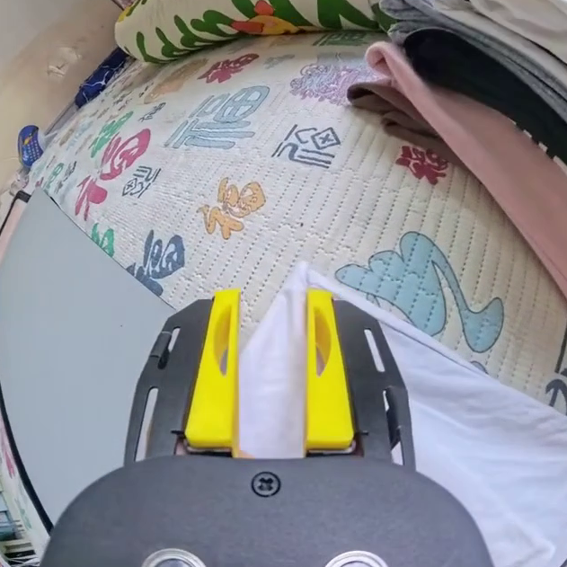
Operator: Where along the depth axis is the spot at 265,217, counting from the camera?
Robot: 43.7 cm
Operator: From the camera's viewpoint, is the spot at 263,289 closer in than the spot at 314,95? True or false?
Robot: true
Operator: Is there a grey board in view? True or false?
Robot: true
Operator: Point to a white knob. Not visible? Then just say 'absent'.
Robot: absent
